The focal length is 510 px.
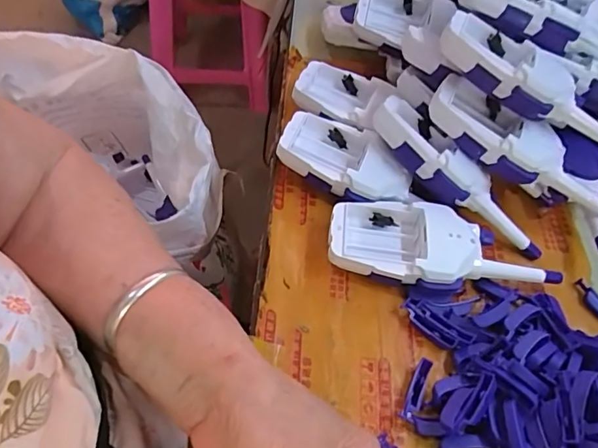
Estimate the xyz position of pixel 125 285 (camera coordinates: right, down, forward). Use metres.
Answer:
(-0.097, 0.034, 0.280)

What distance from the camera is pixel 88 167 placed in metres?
0.34

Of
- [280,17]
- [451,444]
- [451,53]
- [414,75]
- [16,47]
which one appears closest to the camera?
[451,444]

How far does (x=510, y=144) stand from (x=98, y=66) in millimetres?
443

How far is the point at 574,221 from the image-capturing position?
43.5cm

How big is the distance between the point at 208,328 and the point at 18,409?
9.1 centimetres

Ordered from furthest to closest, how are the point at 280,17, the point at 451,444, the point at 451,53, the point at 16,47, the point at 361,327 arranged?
1. the point at 280,17
2. the point at 16,47
3. the point at 451,53
4. the point at 361,327
5. the point at 451,444

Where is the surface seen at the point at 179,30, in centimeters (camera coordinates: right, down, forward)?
(-38.7, -62.6, 162.8)

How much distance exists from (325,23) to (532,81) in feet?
0.77

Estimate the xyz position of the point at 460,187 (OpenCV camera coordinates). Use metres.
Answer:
(0.122, -0.028, 0.385)

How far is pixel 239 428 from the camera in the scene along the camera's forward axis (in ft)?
0.76

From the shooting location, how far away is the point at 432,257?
356 millimetres

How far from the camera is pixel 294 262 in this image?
383mm

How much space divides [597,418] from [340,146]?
0.861 feet

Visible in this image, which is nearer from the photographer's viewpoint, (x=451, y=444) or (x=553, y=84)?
(x=451, y=444)

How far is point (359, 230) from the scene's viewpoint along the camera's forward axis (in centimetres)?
38.5

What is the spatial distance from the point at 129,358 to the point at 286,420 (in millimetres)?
99

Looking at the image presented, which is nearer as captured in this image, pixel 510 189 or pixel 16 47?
pixel 510 189

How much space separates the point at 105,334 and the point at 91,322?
0.01 metres

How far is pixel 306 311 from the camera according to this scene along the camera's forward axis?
1.176ft

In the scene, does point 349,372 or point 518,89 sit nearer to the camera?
point 349,372

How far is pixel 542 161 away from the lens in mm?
380

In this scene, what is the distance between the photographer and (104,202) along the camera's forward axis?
322mm
